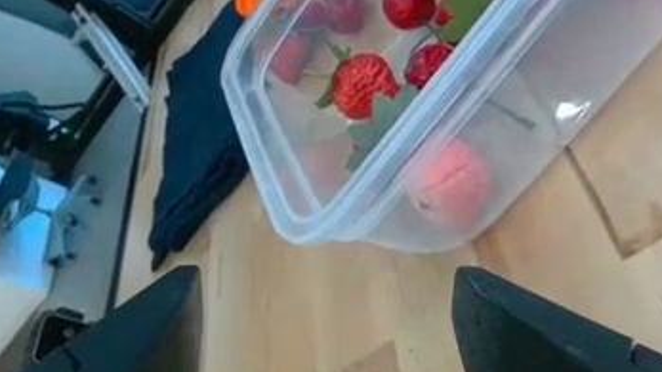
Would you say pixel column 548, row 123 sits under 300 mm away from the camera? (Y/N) Y
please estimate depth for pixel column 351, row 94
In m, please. 0.274
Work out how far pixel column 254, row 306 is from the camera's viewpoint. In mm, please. 331
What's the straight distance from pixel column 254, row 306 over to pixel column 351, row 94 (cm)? 12.9
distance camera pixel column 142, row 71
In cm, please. 77.6
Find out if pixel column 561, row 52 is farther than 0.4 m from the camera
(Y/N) N
